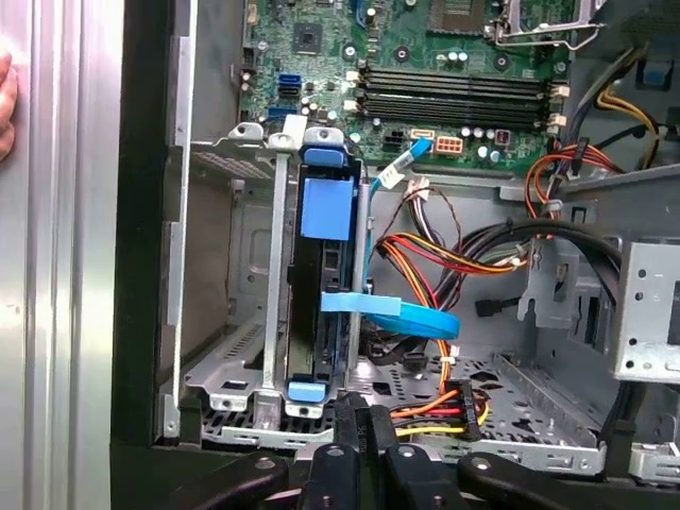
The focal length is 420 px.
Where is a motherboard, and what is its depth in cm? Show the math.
Pixel: (395, 73)
Opposite edges: (240, 80), (567, 88)
Size in pixels = √((567 − 240)² + (88 − 80)²) = 327 px
Real size ≈ 23.8 cm
Depth = focal length × real size / size in pixels = 420 × 23.8 / 327 = 30.6 cm
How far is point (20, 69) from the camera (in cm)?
33.9
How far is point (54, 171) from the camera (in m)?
0.348
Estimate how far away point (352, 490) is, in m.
0.090
